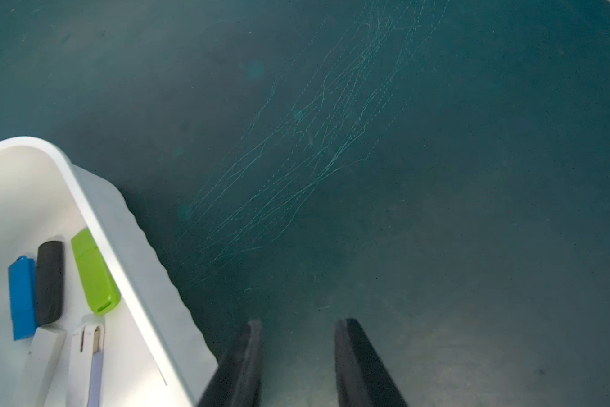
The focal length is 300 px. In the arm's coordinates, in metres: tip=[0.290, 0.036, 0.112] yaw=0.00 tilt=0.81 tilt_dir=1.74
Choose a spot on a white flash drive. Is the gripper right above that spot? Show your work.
White flash drive: pixel (32, 389)
Spot straight below the gripper: (322, 318)
Offset right in the picture ≈ -0.198 m
Offset up in the picture ≈ -0.045 m
Picture right, in the arm's axes = (cos(yaw), sin(yaw)) = (cos(0.00), sin(0.00)) = (1.000, 0.000)
Picture up, in the arm's axes = (-sin(yaw), cos(yaw)) = (0.000, 1.000)
Move = offset right × picture right + offset up × picture up = -0.198 × (1.000, 0.000) + (-0.045) × (0.000, 1.000) = (-0.198, -0.045) m
Target = tip + move = (0.290, 0.036) + (-0.198, -0.045) = (0.092, -0.009) m
Length of the move = √((-0.198)² + (-0.045)²) = 0.203 m
Lined up (within 0.02 m)? 0.203 ≥ 0.02, so no
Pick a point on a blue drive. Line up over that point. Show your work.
Blue drive: pixel (20, 272)
Spot straight below the gripper: (322, 318)
Offset right in the picture ≈ -0.228 m
Offset up in the picture ≈ 0.026 m
Picture right, in the arm's axes = (cos(yaw), sin(yaw)) = (cos(0.00), sin(0.00)) = (1.000, 0.000)
Picture up, in the arm's axes = (-sin(yaw), cos(yaw)) = (0.000, 1.000)
Move = offset right × picture right + offset up × picture up = -0.228 × (1.000, 0.000) + 0.026 × (0.000, 1.000) = (-0.228, 0.026) m
Target = tip + move = (0.290, 0.036) + (-0.228, 0.026) = (0.062, 0.062) m
Length of the move = √((-0.228)² + 0.026²) = 0.229 m
Lined up before the move (within 0.02 m)? 0.229 ≥ 0.02, so no
